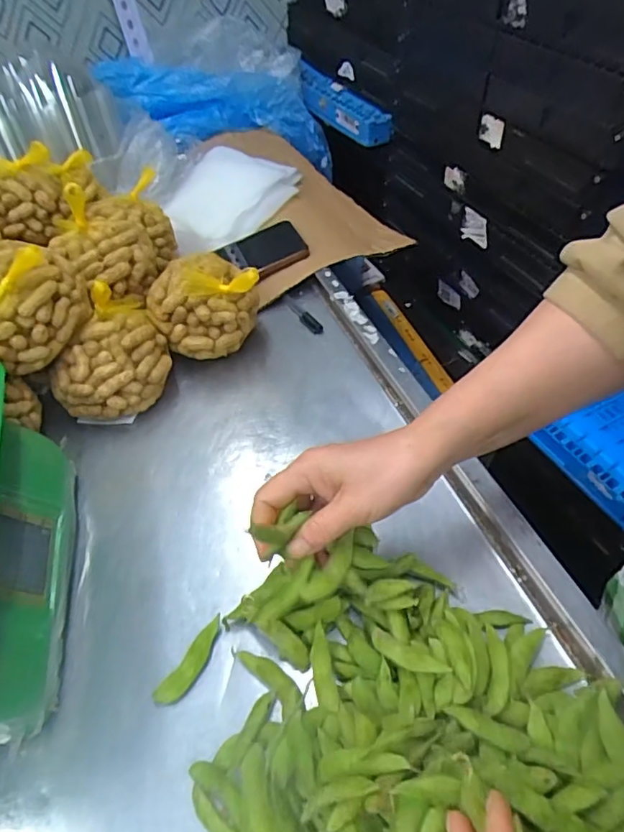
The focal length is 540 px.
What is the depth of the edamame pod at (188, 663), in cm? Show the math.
Edges: (220, 619), (155, 703)
Real size ≈ 7.7 cm
Apparent size = √((220 - 155)² + (703 - 619)²) = 106 px
Depth = focal length · real size / apparent size = 540 · 7.7 / 106 = 39.2 cm
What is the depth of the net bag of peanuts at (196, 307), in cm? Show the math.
Edges: (146, 307), (259, 307)
Real size ≈ 11.9 cm
Apparent size = 259 - 146 = 113 px
Depth = focal length · real size / apparent size = 540 · 11.9 / 113 = 56.9 cm
